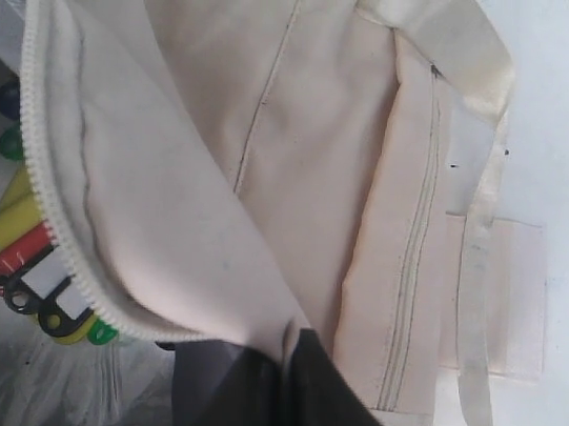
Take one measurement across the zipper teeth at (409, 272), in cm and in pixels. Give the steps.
Physical size ≈ 16.7 cm
Endpoints: (387, 409), (437, 112)
Size in the image = √((437 − 387)² + (409 − 112)²) = 301 px
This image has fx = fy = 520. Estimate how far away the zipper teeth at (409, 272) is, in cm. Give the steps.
Depth = focal length × physical size / size in the image = 520 × 16.7 / 301 = 28.9 cm
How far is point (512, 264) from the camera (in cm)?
35.5
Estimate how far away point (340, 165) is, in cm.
27.9
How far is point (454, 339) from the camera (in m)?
0.333
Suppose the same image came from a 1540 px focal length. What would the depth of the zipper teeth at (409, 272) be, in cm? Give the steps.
Depth = focal length × physical size / size in the image = 1540 × 16.7 / 301 = 85.4 cm
